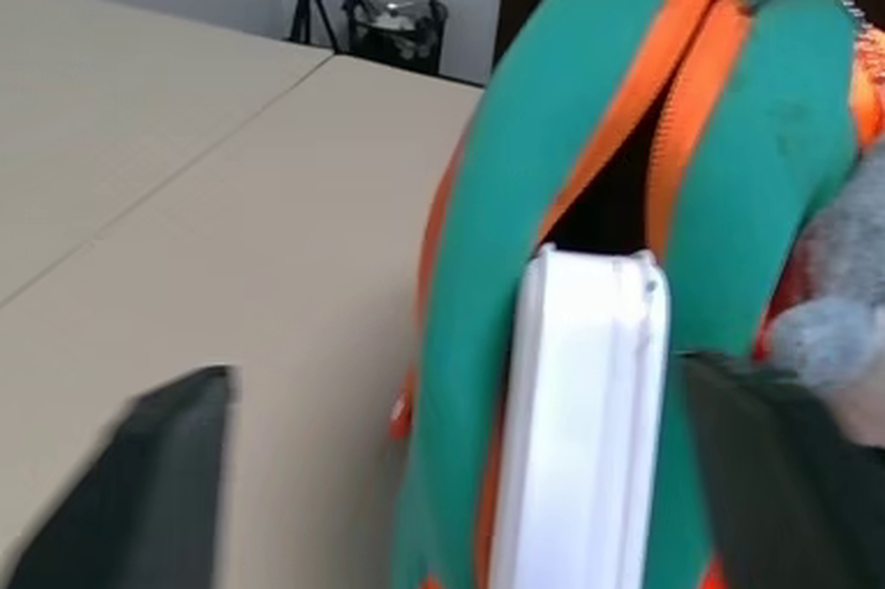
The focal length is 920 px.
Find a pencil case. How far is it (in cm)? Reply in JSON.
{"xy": [578, 456], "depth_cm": 18.3}
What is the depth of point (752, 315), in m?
0.20
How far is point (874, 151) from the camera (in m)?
0.21
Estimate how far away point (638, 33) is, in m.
0.22
